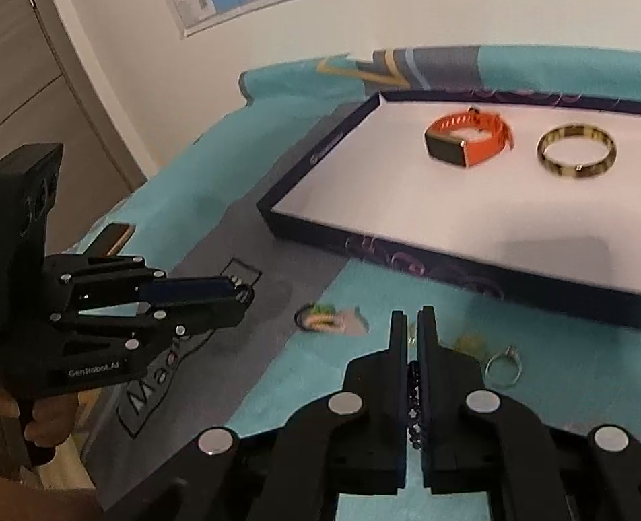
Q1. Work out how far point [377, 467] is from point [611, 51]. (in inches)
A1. 15.3 inches

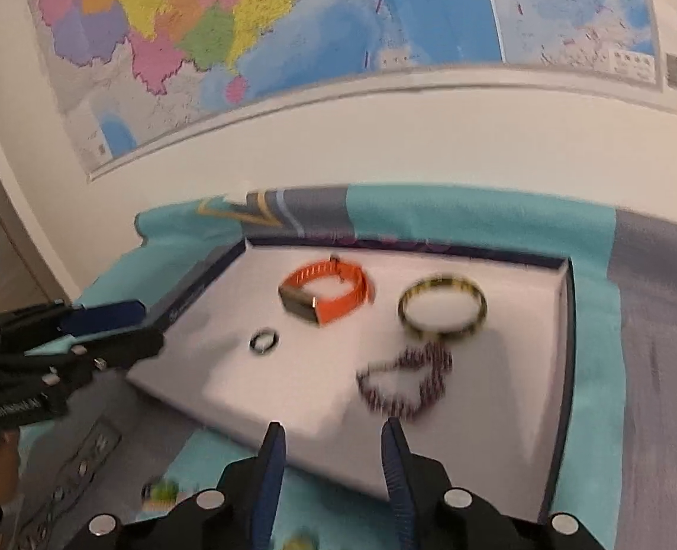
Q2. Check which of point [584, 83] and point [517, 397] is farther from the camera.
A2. point [584, 83]

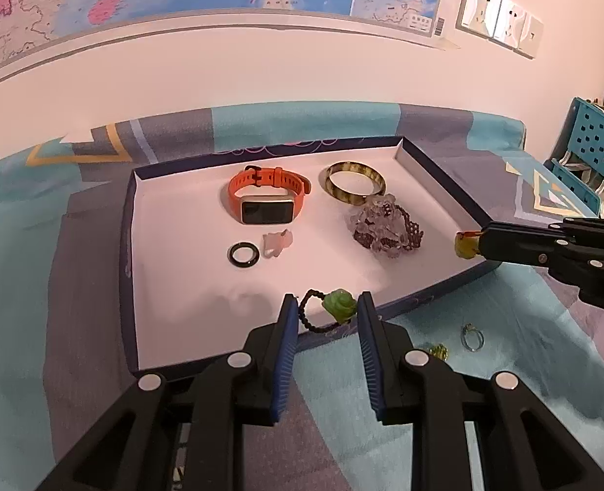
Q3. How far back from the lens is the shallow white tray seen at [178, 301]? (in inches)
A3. 7.4 inches

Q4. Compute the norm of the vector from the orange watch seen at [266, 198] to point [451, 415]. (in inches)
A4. 7.8 inches

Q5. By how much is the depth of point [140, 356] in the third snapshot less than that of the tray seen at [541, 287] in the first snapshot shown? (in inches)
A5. 1.5 inches

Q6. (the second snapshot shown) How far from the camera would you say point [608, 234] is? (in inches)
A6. 9.4 inches

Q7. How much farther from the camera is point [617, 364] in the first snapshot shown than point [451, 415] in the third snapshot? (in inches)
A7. 3.9 inches

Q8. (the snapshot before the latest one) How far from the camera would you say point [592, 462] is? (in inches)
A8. 5.1 inches

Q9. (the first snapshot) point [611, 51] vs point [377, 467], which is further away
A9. point [611, 51]

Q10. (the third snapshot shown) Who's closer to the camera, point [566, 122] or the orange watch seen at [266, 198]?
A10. the orange watch seen at [266, 198]

